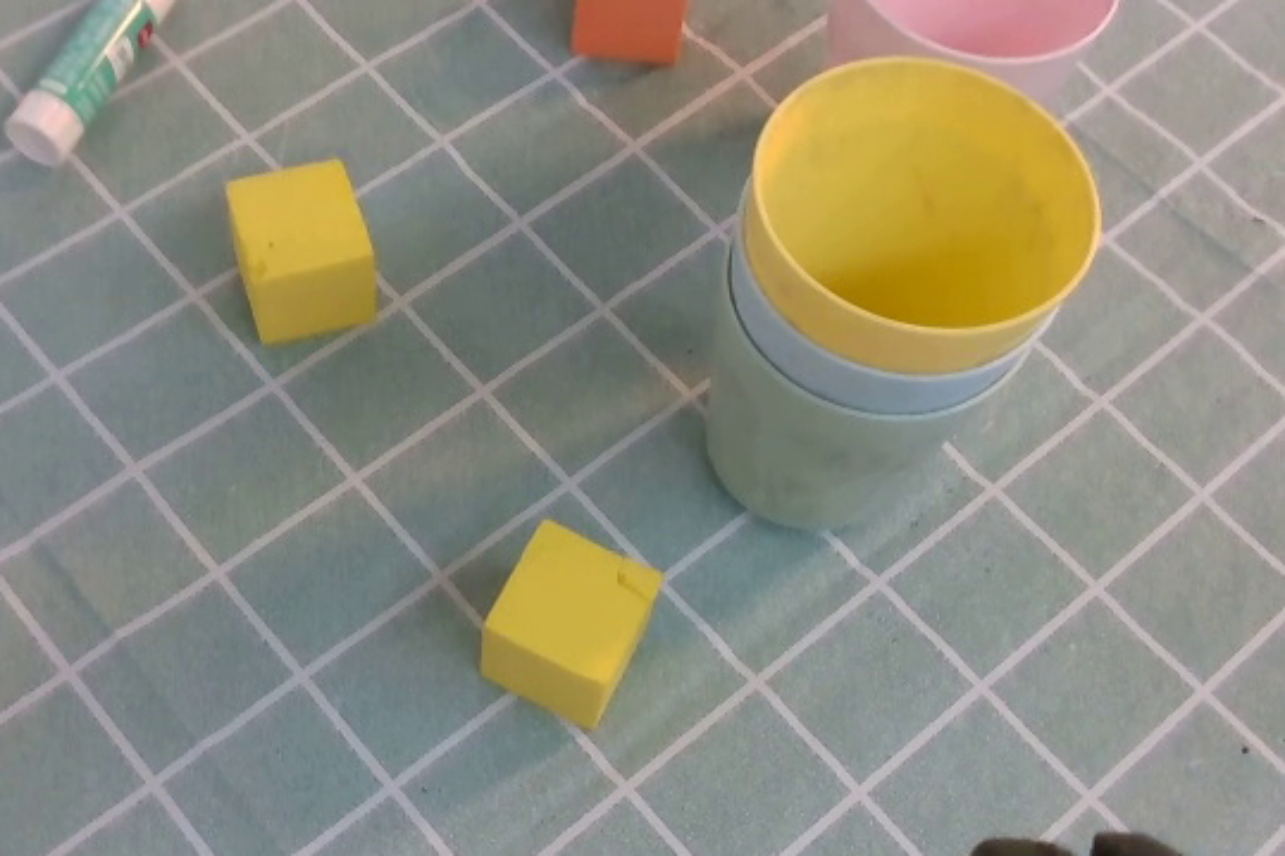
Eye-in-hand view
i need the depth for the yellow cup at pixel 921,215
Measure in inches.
14.3 in

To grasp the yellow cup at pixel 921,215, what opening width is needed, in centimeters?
7.6 cm

